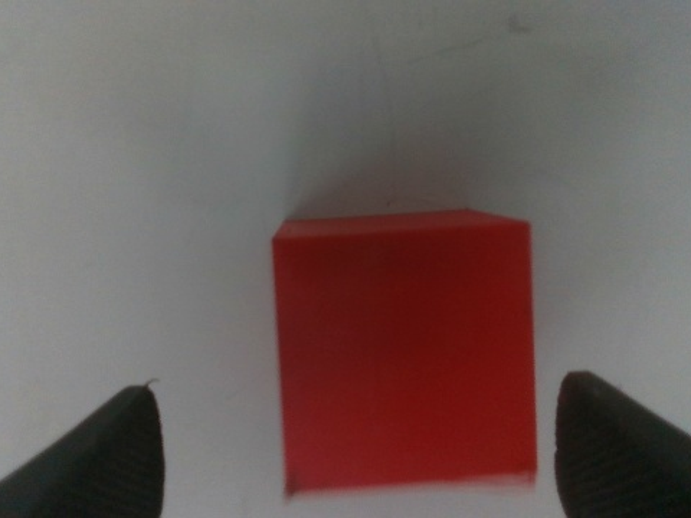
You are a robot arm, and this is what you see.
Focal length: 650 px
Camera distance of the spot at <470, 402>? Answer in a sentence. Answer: I'd estimate 12.4 centimetres.
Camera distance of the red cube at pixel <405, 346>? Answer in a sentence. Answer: I'd estimate 12.2 centimetres.
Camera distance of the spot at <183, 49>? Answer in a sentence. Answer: I'd estimate 16.0 centimetres.
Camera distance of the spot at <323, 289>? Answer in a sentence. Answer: I'd estimate 12.1 centimetres.
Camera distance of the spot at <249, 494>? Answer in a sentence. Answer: I'd estimate 17.8 centimetres.
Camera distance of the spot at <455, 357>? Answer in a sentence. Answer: I'd estimate 12.3 centimetres.
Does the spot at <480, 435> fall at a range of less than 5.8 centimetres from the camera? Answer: No
